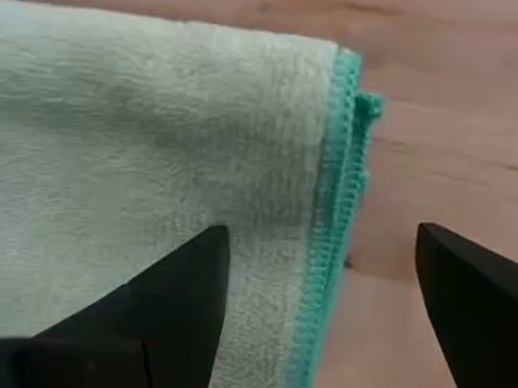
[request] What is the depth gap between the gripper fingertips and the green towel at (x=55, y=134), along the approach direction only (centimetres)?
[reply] 1.2 cm.
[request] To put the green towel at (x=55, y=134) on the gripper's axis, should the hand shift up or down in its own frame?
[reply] Up.
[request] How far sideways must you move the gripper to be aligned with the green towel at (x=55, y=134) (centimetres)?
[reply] Left 6.7 cm.
